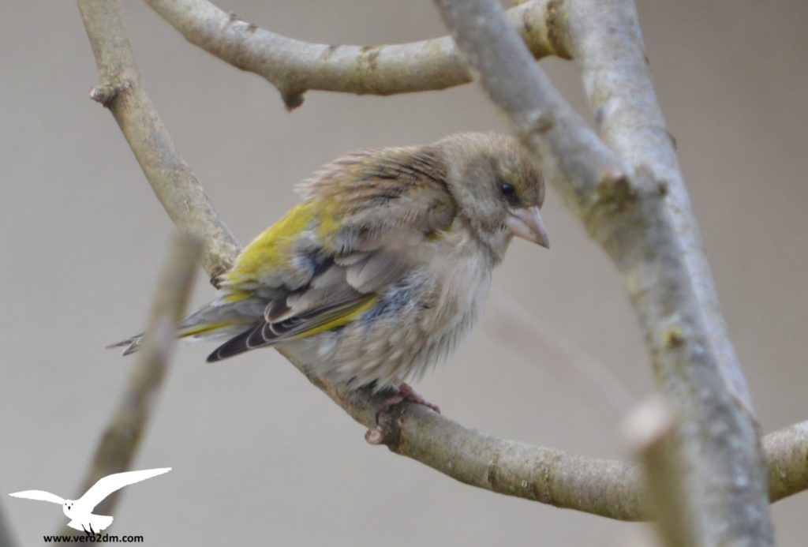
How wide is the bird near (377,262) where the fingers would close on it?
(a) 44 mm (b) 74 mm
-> b
